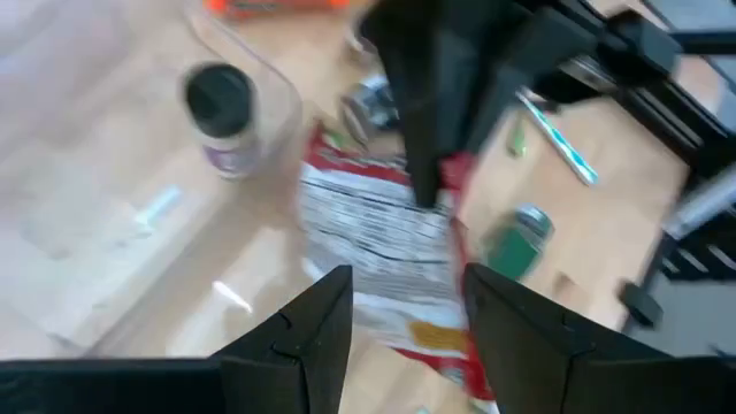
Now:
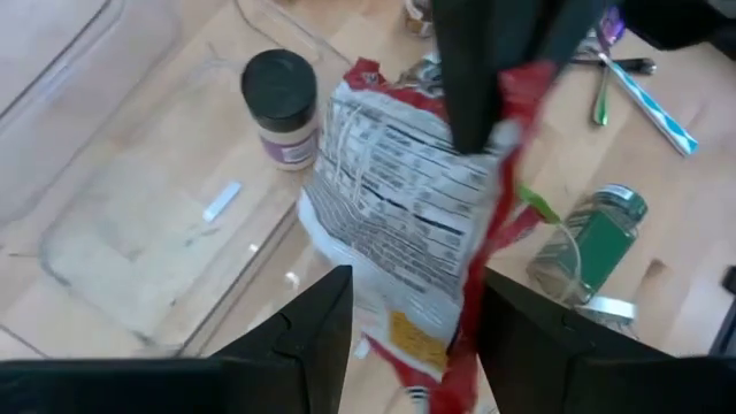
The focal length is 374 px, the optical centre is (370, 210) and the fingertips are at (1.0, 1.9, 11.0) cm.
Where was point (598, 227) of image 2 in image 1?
[512, 242]
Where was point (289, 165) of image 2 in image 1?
[229, 172]
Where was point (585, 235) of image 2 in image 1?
[502, 249]
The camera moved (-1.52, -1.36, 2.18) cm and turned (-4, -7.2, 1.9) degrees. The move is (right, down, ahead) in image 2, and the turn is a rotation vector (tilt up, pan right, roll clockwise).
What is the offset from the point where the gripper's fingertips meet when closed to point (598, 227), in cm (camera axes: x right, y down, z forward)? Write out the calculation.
Match in image 1: (512, 242)
Lens distortion: small, but there's too little parallax to triangulate reliably
Estimated depth: about 30.8 cm
Right of the camera: about 19.0 cm
Down from the camera: about 1.4 cm
Offset = (right, down, depth) - fingertips = (19.0, 1.4, 30.8) - (1.0, 1.9, 11.0) = (18.0, -0.5, 19.8) cm
Between the fingers? no
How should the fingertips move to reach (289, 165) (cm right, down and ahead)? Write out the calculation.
Match in image 1: (229, 172)
Lens distortion: small, but there's too little parallax to triangulate reliably
Estimated depth: about 29.5 cm
Right of the camera = (x - centre x) * depth / focal length = (289 - 370) * 29.5 / 374 = -6.4 cm
Down from the camera = (y - centre y) * depth / focal length = (165 - 210) * 29.5 / 374 = -3.5 cm
Offset = (right, down, depth) - fingertips = (-6.4, -3.5, 29.5) - (1.0, 1.9, 11.0) = (-7.4, -5.4, 18.5) cm
Between the fingers? no
